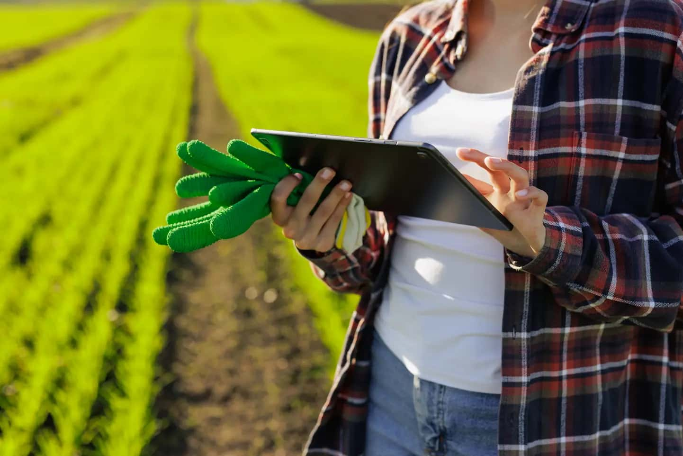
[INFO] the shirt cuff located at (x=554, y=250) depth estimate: 931 millimetres
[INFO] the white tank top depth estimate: 1033 millimetres
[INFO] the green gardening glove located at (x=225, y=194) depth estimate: 968 millimetres
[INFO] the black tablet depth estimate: 950 millimetres
